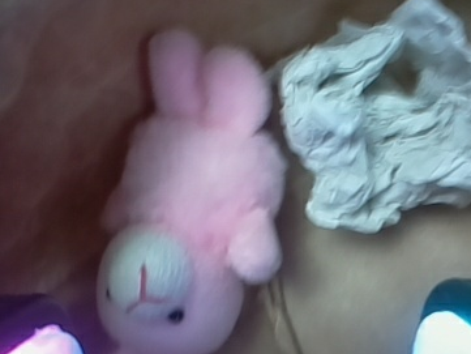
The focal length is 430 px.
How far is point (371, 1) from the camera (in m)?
0.123
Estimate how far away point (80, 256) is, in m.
0.129
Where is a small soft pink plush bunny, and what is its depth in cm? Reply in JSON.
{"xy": [188, 247], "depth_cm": 9.5}
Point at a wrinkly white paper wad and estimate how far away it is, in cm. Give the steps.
Pixel: (415, 129)
Endpoints: (391, 16), (442, 203)
Span in pixels = √((442 − 391)² + (203 − 16)²) = 194 px
Actual span ≈ 4.8 cm
Depth = focal length × actual span ÷ span in pixels = 430 × 4.8 ÷ 194 = 10.6 cm
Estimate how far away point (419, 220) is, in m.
0.119
